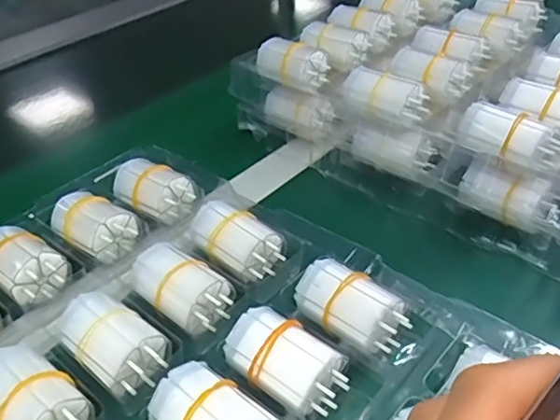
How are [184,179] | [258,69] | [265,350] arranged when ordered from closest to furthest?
[265,350] < [184,179] < [258,69]

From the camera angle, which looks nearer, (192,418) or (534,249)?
(192,418)

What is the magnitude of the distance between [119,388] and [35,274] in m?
0.101

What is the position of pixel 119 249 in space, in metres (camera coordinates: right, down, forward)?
(-0.110, 0.027, 0.394)

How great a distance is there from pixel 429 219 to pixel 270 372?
0.185m

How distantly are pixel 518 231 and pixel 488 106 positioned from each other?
0.088m

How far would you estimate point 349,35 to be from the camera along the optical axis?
0.505 m

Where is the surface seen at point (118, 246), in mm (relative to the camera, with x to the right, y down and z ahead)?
(-110, 25, 393)

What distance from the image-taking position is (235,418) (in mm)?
270

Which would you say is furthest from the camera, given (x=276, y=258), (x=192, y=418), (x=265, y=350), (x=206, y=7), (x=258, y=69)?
(x=206, y=7)

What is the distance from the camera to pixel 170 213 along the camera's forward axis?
0.420 metres

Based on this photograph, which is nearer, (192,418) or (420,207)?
(192,418)

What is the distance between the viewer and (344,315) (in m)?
0.323

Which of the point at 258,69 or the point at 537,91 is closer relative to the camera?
the point at 537,91

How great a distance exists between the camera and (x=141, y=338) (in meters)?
0.317

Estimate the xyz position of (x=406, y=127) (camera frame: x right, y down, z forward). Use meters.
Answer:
(0.094, -0.061, 0.427)

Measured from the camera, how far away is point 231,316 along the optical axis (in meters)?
0.345

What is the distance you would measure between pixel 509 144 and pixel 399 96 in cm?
8.8

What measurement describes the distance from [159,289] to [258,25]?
52.71 inches

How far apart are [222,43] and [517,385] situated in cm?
155.2

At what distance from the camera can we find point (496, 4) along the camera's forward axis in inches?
21.31

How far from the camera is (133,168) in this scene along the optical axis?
0.441 metres

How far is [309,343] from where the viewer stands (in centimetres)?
30.7
